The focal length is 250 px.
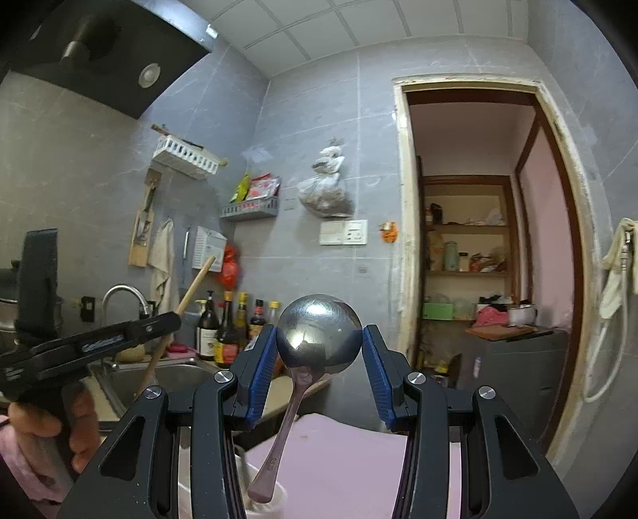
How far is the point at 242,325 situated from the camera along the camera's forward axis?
856mm

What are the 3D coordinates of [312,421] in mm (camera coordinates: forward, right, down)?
(453, -8, 333)

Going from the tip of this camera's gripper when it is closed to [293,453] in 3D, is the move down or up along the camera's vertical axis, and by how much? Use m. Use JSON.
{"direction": "down", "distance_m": 0.288}

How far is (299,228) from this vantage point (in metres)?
0.929

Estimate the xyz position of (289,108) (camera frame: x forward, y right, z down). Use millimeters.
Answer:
(1073, -141, -816)

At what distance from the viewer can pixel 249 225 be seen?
1.064 metres

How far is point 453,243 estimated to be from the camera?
5.971 ft

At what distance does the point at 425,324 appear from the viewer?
1.847 m

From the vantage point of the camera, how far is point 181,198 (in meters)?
0.828

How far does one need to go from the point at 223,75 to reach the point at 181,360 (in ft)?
4.319

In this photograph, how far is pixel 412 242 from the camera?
29.27 inches

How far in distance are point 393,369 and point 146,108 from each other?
0.945m

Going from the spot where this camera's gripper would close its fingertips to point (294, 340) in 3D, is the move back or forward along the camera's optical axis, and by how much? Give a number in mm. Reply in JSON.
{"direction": "back", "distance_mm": 19}

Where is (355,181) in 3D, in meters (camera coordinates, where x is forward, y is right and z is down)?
(0.848, 0.141, -0.311)

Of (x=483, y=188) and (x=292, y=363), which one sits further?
(x=483, y=188)

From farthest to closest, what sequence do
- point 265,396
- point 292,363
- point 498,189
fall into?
point 498,189 > point 292,363 > point 265,396

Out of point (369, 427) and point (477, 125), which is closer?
point (369, 427)

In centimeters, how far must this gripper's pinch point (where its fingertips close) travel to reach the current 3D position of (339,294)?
69.5

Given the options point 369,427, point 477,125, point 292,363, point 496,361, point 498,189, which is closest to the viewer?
point 292,363

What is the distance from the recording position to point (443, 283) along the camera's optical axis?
1.836 meters

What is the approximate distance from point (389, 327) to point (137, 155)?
1.043 metres

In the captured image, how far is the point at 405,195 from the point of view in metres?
0.765

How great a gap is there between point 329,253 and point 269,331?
74.9 cm

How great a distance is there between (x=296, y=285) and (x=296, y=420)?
0.518m

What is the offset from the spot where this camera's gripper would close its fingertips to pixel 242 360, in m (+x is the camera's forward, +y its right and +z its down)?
(-0.039, -0.031, 0.001)

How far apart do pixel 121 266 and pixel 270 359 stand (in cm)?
81.1

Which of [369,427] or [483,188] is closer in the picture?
[369,427]
